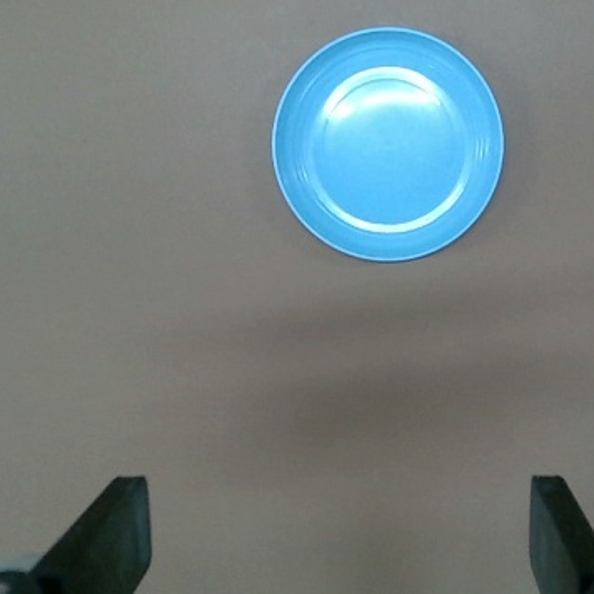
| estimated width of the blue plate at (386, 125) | 19.7 centimetres. |
